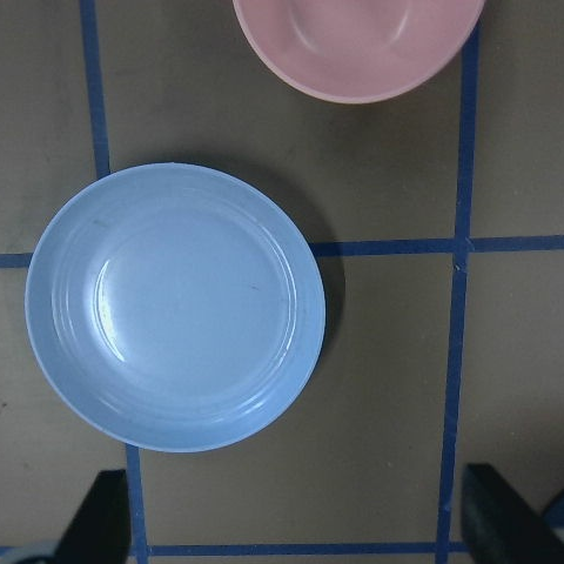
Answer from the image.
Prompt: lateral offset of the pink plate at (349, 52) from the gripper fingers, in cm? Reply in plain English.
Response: Lining my fingers up with the pink plate at (349, 52) takes a sideways move of 4.8 centimeters right.

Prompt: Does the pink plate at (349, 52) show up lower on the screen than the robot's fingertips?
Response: No.

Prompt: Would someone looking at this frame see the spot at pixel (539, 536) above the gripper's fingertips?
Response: No.

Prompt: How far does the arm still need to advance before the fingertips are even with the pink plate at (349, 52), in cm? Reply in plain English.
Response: To be level with the pink plate at (349, 52), the gripper must still advance 19.7 centimeters.

